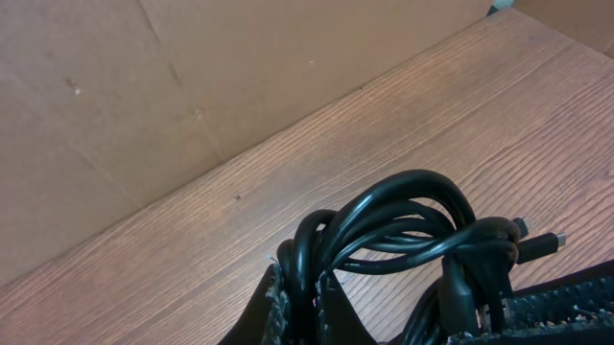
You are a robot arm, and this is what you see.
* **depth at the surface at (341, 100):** 23.2 inches.
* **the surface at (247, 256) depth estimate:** 17.5 inches.
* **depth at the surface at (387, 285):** 16.3 inches.
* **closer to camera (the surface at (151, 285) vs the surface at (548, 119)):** The surface at (151, 285).
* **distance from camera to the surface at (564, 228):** 17.2 inches.
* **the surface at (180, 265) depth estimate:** 17.5 inches.
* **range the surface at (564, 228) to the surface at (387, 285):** 10.6 inches.
